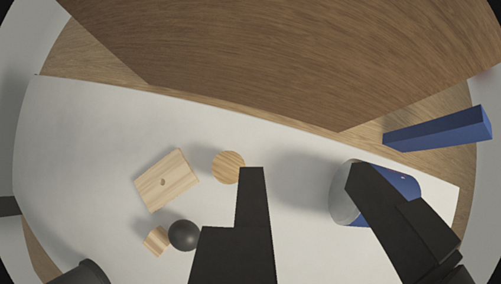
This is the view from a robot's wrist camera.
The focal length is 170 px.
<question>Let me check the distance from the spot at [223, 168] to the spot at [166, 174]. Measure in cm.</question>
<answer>about 7.6 cm</answer>
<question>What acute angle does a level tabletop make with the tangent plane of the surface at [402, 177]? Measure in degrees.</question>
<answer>about 48 degrees</answer>
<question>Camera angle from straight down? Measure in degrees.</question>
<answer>about 7 degrees</answer>
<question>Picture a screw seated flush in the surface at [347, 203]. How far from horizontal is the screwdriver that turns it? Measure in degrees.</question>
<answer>about 0 degrees</answer>
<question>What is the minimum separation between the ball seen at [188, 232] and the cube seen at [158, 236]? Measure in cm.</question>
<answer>about 0.8 cm</answer>
